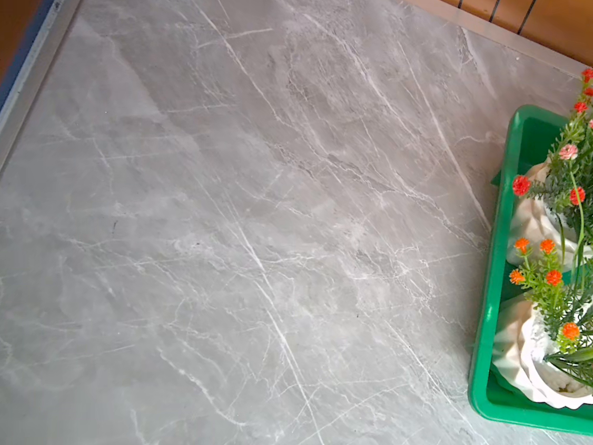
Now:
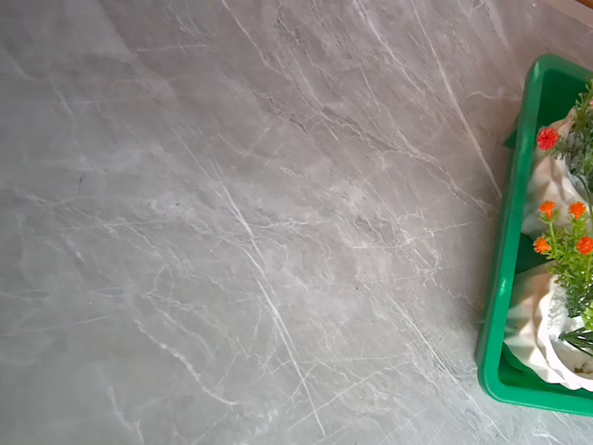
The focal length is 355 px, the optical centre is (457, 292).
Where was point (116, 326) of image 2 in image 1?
[140, 354]
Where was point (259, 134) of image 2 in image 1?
[271, 180]
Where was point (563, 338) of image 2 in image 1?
[547, 359]
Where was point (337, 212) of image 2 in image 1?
[340, 247]
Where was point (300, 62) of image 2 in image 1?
[308, 116]
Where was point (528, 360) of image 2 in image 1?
[514, 380]
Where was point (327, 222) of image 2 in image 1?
[331, 257]
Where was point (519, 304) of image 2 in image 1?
[505, 328]
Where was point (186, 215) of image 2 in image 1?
[205, 253]
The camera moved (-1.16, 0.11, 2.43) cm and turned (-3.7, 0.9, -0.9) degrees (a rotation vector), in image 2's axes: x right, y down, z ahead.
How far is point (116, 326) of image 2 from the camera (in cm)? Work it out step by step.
In image 1: (140, 354)
Lens distortion: small
Without the rotation = (140, 354) rotated by (3.7, -0.9, 0.9) degrees = (132, 326)
Shift in x = 132 − 116 = 16 px
Pixels from centre = 132 − 457 = -325 px
Depth = (focal length × move right − pixels from centre × move ahead) / shift = (355 × (-1.16) − (-325) × 2.43) / 16 = (-411.8 − (-789.75)) / 16 = 377.95 / 16 = 23.6 cm
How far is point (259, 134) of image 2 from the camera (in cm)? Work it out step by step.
In image 1: (271, 180)
Lens distortion: small, but non-square pixels can throw off triangulation
Depth ≈ 27.1 cm
